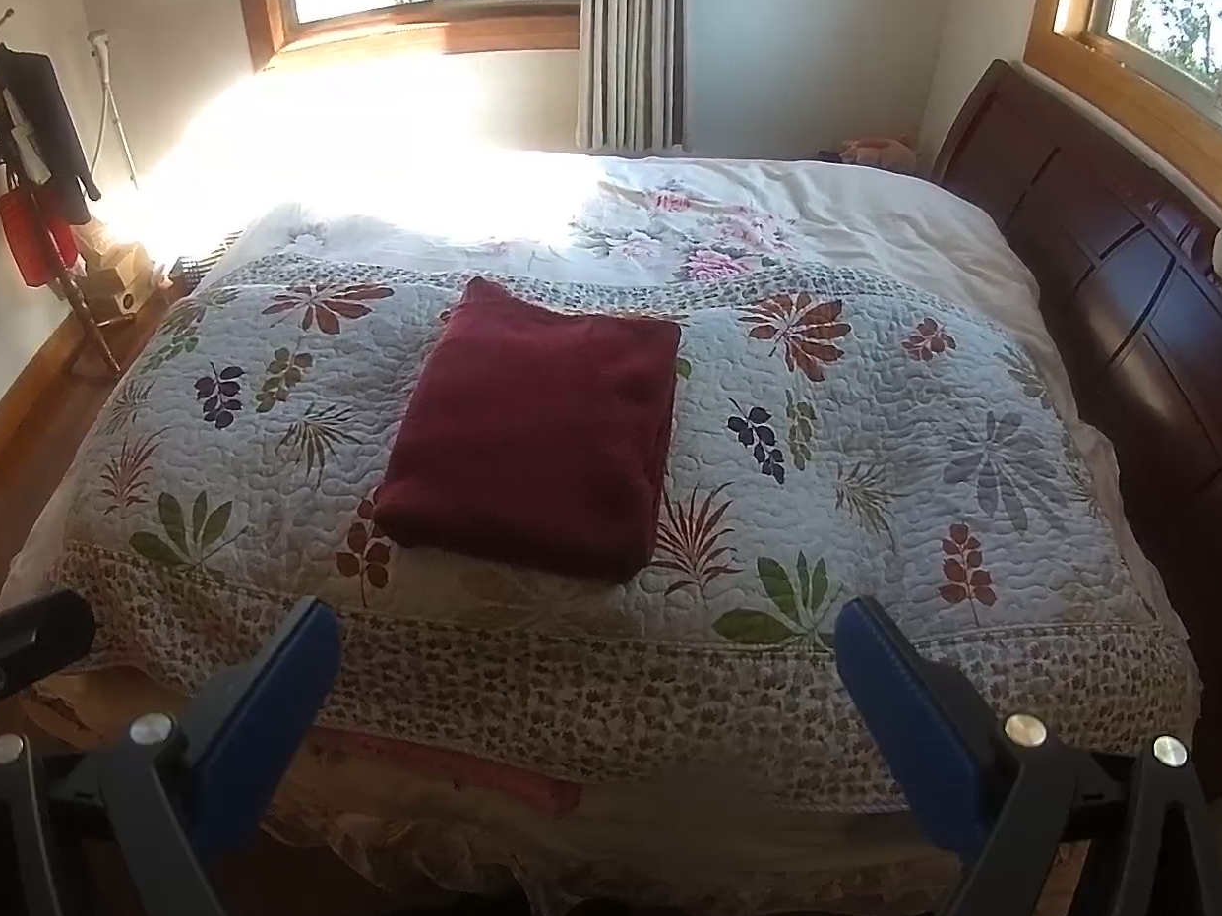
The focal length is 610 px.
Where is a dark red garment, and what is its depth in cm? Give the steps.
Location: (527, 452)
Endpoints: (409, 406), (666, 451)
Size in the image = sqrt((666 - 409)^2 + (451 - 406)^2) = 261 px
Actual size ≈ 22.5 cm
Distance = focal length * actual size / size in the image = 610 * 22.5 / 261 = 52.6 cm
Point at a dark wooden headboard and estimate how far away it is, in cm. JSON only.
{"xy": [1014, 153], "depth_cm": 115.4}
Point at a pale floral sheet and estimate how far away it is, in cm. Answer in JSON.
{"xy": [878, 425], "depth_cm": 66.7}
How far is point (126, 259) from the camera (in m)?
2.053
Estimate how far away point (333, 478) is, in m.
0.543
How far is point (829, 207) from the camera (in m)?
1.275
